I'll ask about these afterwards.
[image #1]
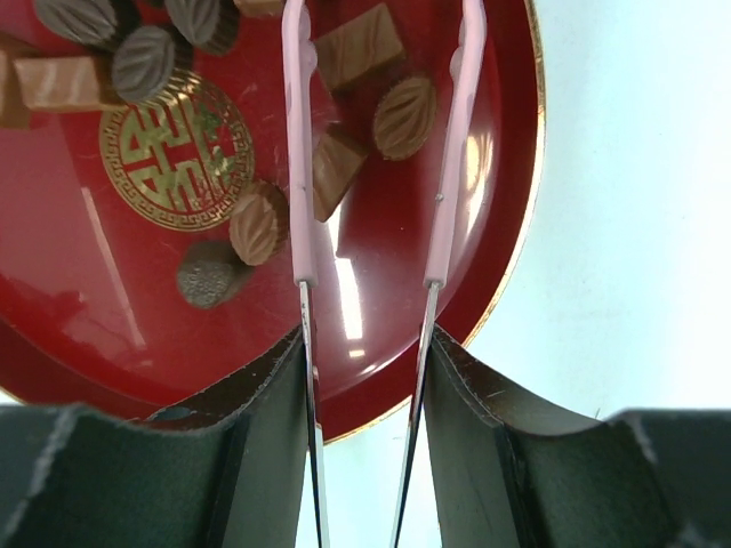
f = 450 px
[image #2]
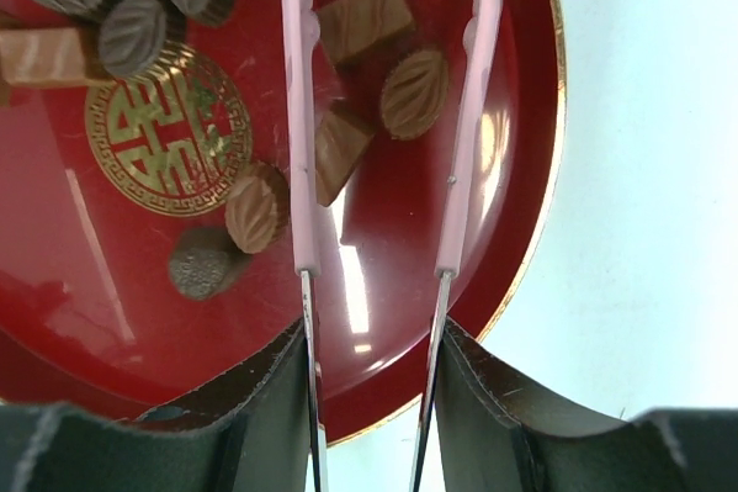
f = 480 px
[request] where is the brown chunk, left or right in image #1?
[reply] left
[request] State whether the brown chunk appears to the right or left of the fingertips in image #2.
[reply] left
